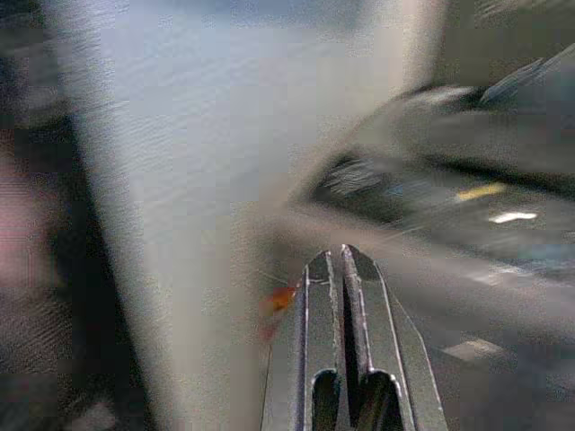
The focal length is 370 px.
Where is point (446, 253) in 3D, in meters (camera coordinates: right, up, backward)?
(0.114, -0.029, -0.267)

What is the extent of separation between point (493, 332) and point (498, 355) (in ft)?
0.056

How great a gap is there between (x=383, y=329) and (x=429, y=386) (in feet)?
0.044

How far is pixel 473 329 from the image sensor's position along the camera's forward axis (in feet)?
0.835

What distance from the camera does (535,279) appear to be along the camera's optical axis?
0.816 ft

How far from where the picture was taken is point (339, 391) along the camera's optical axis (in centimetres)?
7.1

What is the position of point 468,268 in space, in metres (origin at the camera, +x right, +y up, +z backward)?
(0.125, -0.038, -0.257)

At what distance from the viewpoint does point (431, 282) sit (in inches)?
10.29

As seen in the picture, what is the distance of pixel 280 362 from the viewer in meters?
0.072

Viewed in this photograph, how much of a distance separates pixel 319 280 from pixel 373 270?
1.4 centimetres

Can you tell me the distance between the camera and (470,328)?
255 mm

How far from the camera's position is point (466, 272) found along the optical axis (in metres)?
0.256

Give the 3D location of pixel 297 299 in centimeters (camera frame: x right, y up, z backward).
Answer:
(0.2, -2.0, -8.6)

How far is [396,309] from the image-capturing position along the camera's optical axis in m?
0.081

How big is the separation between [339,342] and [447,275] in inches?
8.20

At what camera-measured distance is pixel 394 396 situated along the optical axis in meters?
0.066
